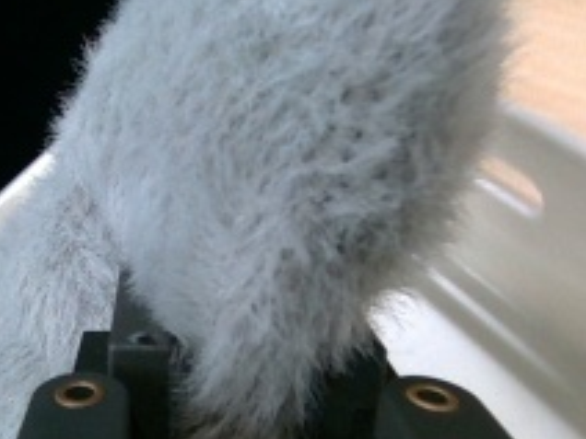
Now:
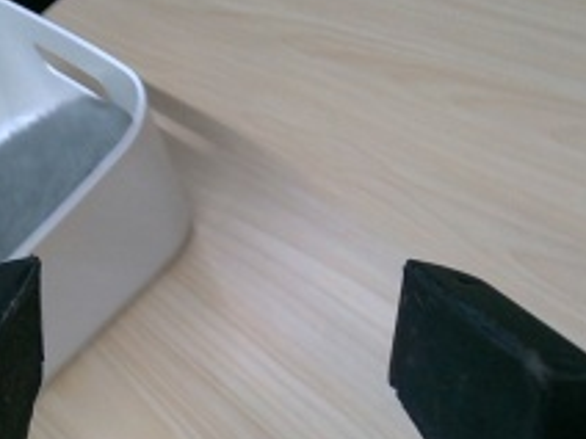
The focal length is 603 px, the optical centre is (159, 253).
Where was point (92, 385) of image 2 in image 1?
out of view
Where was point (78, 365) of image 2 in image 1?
out of view
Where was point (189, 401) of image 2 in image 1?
out of view
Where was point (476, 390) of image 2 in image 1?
on the gripper
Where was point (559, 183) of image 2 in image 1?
out of view
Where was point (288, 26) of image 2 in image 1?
out of view
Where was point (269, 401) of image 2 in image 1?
out of view
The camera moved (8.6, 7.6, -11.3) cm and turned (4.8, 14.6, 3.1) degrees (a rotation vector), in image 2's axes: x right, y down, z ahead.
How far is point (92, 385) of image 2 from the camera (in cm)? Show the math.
In image 1: out of view, so can't triangulate
Depth by eye ≈ 29.7 cm
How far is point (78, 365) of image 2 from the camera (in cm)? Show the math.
In image 1: out of view, so can't triangulate
Depth by eye ≈ 30.6 cm
